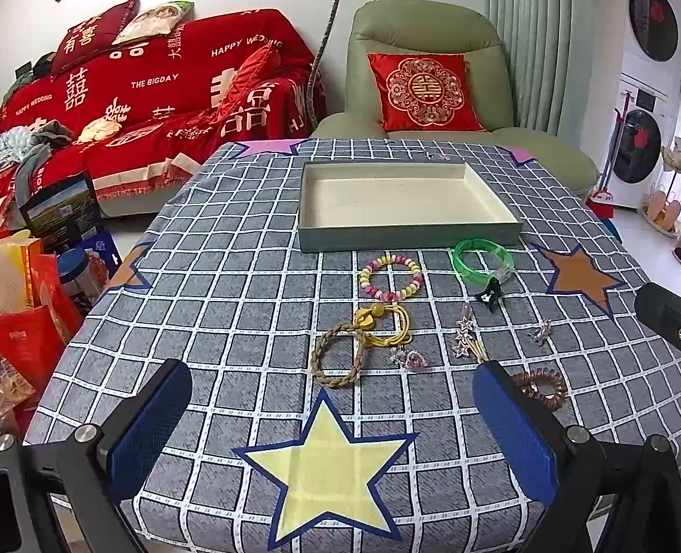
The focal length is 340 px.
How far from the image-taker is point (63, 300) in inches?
15.98

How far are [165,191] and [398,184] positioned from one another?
1030 millimetres

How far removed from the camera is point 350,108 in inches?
51.37

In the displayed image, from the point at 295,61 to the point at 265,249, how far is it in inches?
57.62

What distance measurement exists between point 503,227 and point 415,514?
33.9cm

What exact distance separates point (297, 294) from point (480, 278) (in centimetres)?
19.8

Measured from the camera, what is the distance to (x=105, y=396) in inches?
9.24

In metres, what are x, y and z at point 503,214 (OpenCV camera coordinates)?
(0.232, -0.086, 0.434)

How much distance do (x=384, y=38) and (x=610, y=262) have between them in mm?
1315

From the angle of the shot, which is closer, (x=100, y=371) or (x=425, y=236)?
(x=100, y=371)

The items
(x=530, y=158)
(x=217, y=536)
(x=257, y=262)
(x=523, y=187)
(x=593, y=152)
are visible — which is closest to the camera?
(x=217, y=536)

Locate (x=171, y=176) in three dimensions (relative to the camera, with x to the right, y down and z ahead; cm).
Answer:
(-63.5, -37.5, 110.8)

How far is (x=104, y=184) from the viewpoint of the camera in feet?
3.728

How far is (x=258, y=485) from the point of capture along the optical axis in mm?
195

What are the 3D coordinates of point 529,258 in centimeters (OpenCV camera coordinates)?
(24.4, -2.2, 38.4)

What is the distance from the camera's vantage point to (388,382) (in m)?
0.263

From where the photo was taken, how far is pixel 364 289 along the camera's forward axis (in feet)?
1.139

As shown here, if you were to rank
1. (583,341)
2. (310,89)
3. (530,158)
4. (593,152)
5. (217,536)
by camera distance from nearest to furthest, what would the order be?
(217,536)
(583,341)
(530,158)
(310,89)
(593,152)

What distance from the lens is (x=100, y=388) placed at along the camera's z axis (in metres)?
0.241

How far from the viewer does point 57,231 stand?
517mm

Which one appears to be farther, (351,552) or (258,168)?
(258,168)

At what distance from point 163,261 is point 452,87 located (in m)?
1.220

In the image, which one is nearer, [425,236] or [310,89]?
[425,236]
